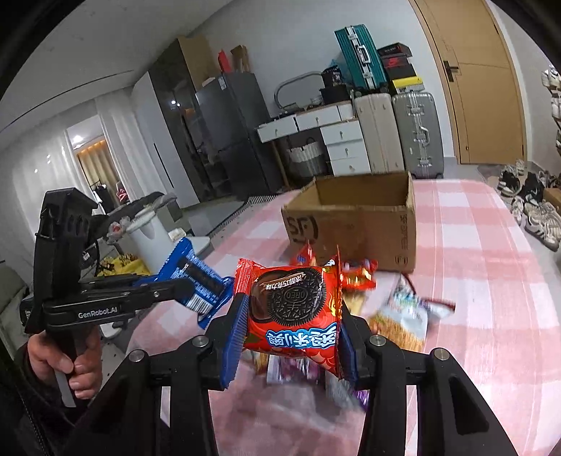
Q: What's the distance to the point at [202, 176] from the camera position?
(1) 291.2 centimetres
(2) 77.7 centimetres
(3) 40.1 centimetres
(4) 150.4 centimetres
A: (1)
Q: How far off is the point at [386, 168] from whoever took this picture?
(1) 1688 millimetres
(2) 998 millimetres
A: (1)
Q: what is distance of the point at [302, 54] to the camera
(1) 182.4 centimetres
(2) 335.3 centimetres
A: (1)
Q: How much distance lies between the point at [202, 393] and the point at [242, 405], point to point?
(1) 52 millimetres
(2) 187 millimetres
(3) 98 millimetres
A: (2)
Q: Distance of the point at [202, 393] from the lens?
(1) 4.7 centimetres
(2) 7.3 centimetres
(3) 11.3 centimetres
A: (1)
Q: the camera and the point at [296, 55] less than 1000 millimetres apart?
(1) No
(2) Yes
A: (1)
